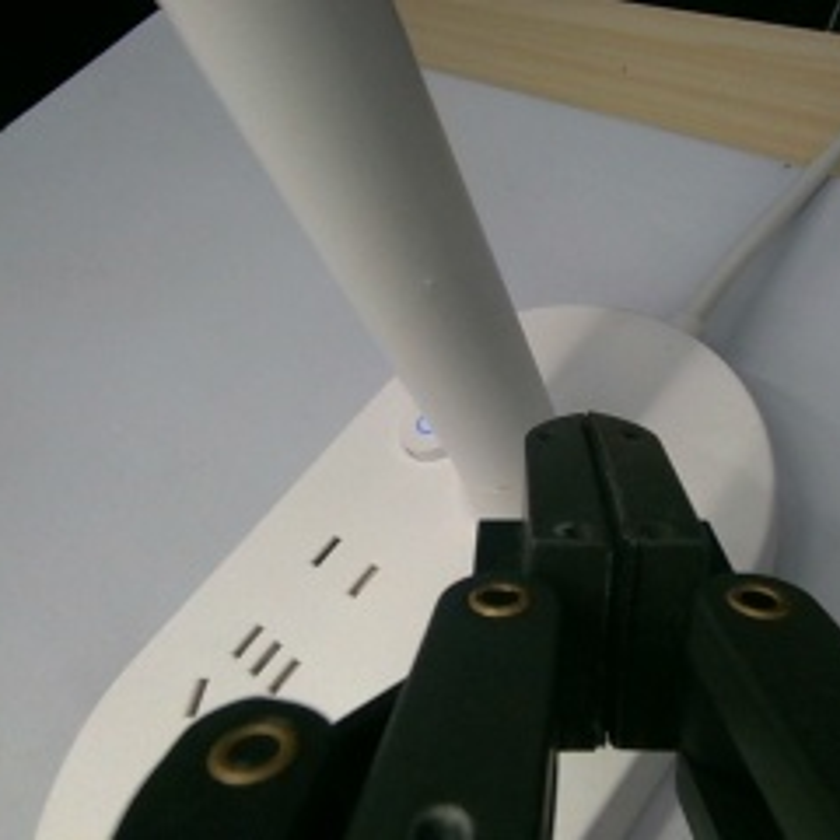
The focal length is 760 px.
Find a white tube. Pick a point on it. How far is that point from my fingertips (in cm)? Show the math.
Where the fingertips would meet: pixel (566, 464), depth ≈ 11.2 cm
White tube: pixel (309, 68), depth ≈ 7.8 cm
Forward = object depth − fingertip depth = 7.8 − 11.2 = -3.4 cm
Right of the fingertips ≈ -2.9 cm
Down from the fingertips ≈ -4.3 cm
Distance = √(forward² + right² + down²) = √((-3.4)² + (-2.9)² + (-4.3)²) = 6.2 cm
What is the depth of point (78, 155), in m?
0.376
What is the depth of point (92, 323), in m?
0.292
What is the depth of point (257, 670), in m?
0.153
